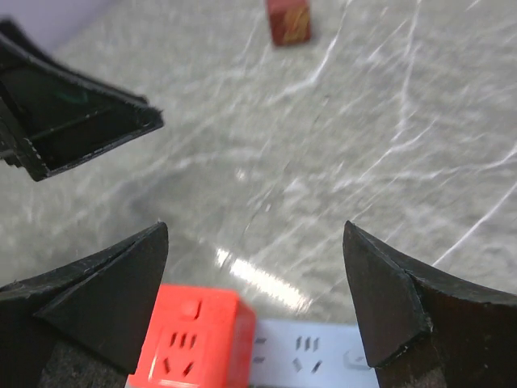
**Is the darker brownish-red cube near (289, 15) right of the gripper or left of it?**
Right.

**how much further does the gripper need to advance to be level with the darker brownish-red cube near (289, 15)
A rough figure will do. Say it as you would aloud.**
Thirty-six centimetres.

